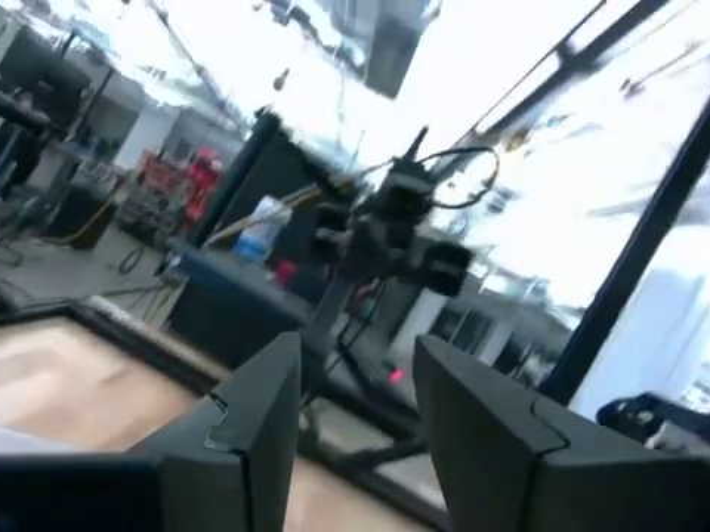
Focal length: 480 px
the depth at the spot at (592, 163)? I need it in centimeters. 340.7 centimeters
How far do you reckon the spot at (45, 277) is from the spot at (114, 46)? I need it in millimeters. 2155 millimeters
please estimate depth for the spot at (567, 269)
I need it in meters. 3.377 meters
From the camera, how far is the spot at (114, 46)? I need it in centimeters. 362.9 centimeters
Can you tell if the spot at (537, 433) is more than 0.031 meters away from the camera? yes
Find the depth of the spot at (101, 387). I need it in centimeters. 50.1 centimeters
